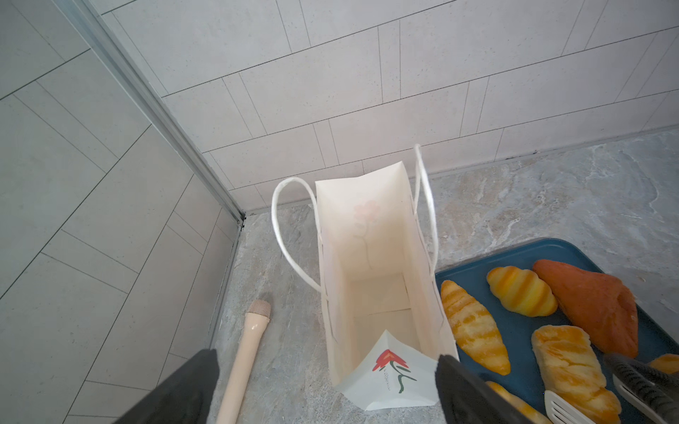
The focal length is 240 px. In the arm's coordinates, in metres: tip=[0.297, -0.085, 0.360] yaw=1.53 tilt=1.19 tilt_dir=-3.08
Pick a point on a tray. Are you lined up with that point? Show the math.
Tray: pixel (517, 325)
Going straight down, the gripper lands at: (380, 420)
Gap right in the picture ≈ 0.233 m
Gap up in the picture ≈ 0.106 m
Picture right, in the arm's axes = (cos(yaw), sin(yaw)) = (cos(1.53), sin(1.53)) = (0.041, 0.999)
Picture up, in the arm's axes = (-sin(yaw), cos(yaw)) = (-0.999, 0.041)
Move = gap right × picture right + gap up × picture up = 0.233 × (0.041, 0.999) + 0.106 × (-0.999, 0.041) = (-0.096, 0.237) m
Goal = tip + move = (0.297, -0.085) + (-0.096, 0.237) = (0.201, 0.152) m
Distance to move = √((-0.096)² + 0.237²) = 0.256 m
Lined up (within 0.02 m)? 0.256 ≥ 0.02, so no
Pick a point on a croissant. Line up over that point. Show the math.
Croissant: pixel (470, 320)
Going straight down, the gripper lands at: (380, 420)
Gap right in the picture ≈ 0.154 m
Gap up in the picture ≈ 0.105 m
Picture right, in the arm's axes = (cos(yaw), sin(yaw)) = (cos(1.53), sin(1.53)) = (0.041, 0.999)
Picture up, in the arm's axes = (-sin(yaw), cos(yaw)) = (-0.999, 0.041)
Move = gap right × picture right + gap up × picture up = 0.154 × (0.041, 0.999) + 0.105 × (-0.999, 0.041) = (-0.099, 0.158) m
Goal = tip + move = (0.297, -0.085) + (-0.099, 0.158) = (0.198, 0.073) m
Distance to move = √((-0.099)² + 0.158²) = 0.186 m
Lined up before the move (within 0.02 m)? 0.186 ≥ 0.02, so no
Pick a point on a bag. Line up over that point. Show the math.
Bag: pixel (383, 289)
Going straight down, the gripper lands at: (380, 420)
Gap right in the picture ≈ 0.033 m
Gap up in the picture ≈ 0.188 m
Picture right, in the arm's axes = (cos(yaw), sin(yaw)) = (cos(1.53), sin(1.53)) = (0.041, 0.999)
Picture up, in the arm's axes = (-sin(yaw), cos(yaw)) = (-0.999, 0.041)
Move = gap right × picture right + gap up × picture up = 0.033 × (0.041, 0.999) + 0.188 × (-0.999, 0.041) = (-0.186, 0.041) m
Goal = tip + move = (0.297, -0.085) + (-0.186, 0.041) = (0.111, -0.044) m
Distance to move = √((-0.186)² + 0.041²) = 0.190 m
Lined up before the move (within 0.02 m)? 0.190 ≥ 0.02, so no
